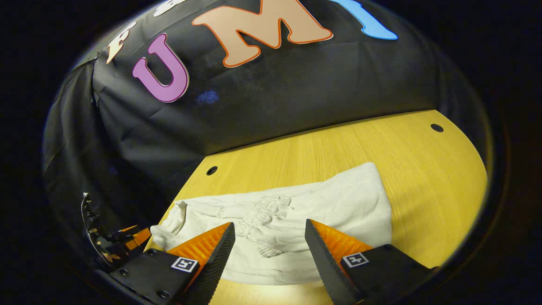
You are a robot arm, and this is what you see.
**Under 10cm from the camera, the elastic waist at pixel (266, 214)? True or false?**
false

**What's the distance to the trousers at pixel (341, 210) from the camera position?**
18.2cm

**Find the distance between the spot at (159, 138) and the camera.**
56.2cm

